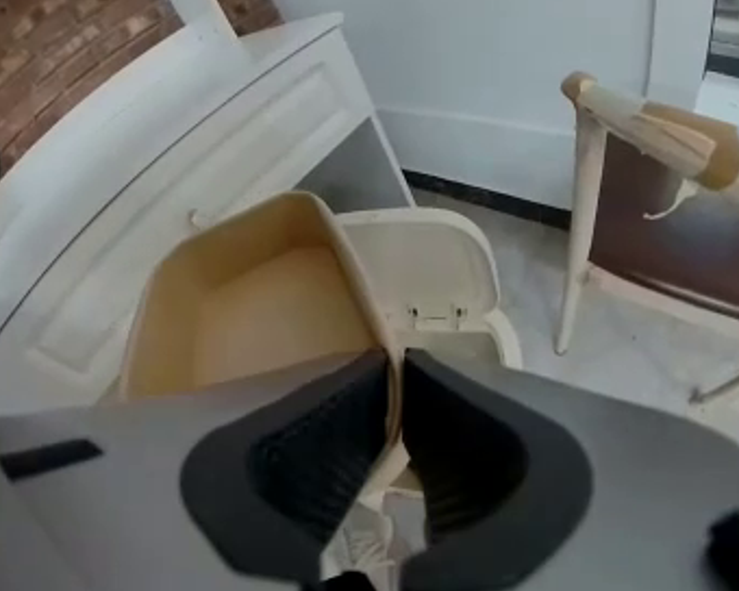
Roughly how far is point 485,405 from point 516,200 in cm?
92.9

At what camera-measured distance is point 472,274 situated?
1.192 feet

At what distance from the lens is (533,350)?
28.76 inches

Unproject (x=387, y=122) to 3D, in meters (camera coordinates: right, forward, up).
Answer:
(0.056, 0.954, 0.552)

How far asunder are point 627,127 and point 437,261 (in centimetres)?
22.8

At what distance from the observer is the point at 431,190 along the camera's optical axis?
1.10 metres

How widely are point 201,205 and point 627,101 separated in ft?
1.40

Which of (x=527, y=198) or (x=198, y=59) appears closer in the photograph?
(x=198, y=59)

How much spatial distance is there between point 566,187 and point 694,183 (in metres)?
0.65

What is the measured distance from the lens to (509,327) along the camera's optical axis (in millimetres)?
424

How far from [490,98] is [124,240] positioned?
2.471 feet

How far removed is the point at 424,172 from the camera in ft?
3.47

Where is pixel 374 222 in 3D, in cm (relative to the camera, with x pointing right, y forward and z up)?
(0.4, 27.8, 6.2)

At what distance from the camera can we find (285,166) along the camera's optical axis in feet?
1.32

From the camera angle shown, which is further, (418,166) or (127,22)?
(418,166)

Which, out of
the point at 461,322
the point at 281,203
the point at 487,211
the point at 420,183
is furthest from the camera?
the point at 420,183

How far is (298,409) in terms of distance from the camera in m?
0.08

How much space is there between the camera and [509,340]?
41.6 cm

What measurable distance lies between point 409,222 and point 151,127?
0.39 metres

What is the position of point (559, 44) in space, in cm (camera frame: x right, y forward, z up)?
(35.7, 42.3, 44.0)

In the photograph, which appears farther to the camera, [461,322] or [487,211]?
[487,211]

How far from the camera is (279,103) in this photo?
1.143 ft

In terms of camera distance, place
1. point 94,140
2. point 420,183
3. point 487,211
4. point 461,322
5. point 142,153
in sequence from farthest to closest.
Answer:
point 420,183, point 487,211, point 94,140, point 461,322, point 142,153
